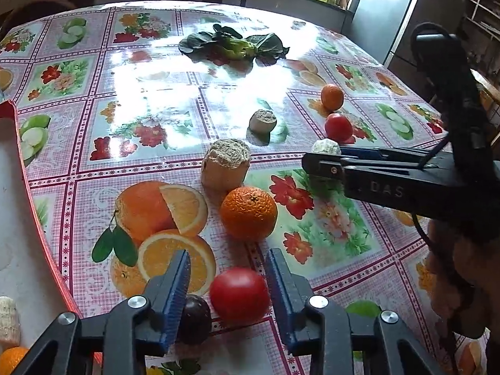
> Treating the image as a 2D array with row 0 at the bottom, is the rough beige chunk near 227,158 in a higher-numbered row than the red tomato near 240,299?
yes
> Which is nearer to bumping into the top border of the picture: the red tomato near 240,299 or the rough beige chunk?
the rough beige chunk
> If a cord tied at the lens exactly reached the rough beige chunk, would it be too short for the red tomato near 240,299?
no
